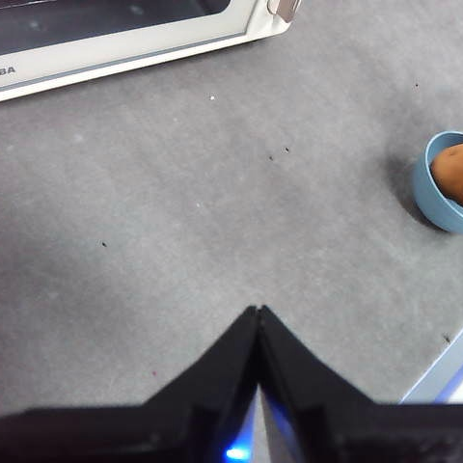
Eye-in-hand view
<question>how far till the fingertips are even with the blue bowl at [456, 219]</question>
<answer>around 316 millimeters</answer>
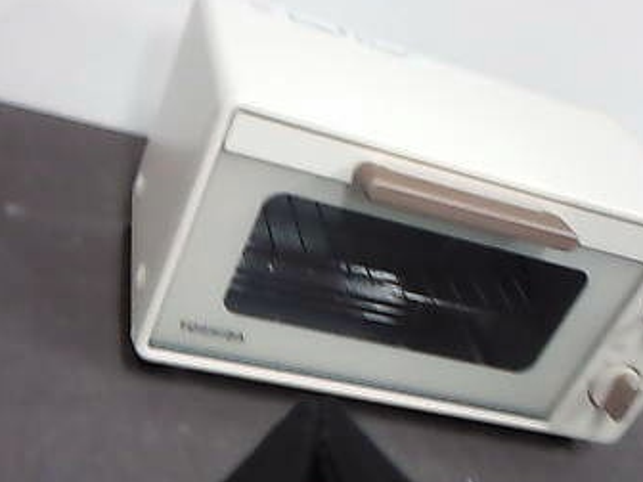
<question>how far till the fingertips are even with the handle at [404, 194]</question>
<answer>around 333 millimeters</answer>
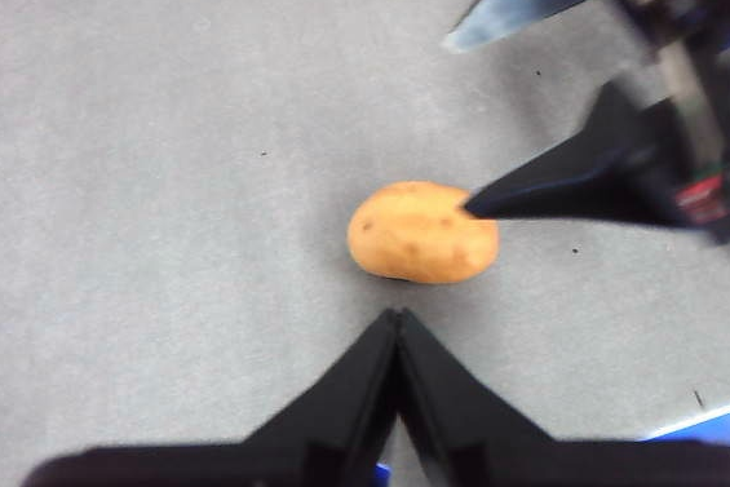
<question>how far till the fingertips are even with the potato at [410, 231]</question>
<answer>around 191 millimeters</answer>
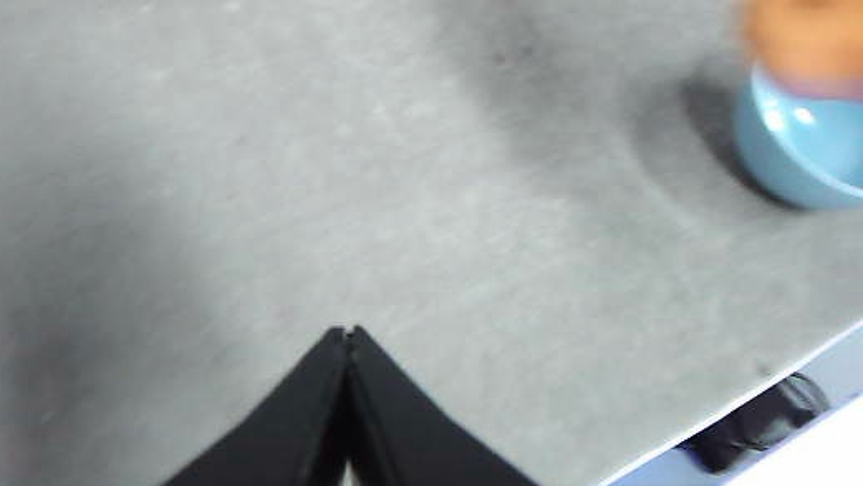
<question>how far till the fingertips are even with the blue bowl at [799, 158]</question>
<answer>around 327 millimeters</answer>
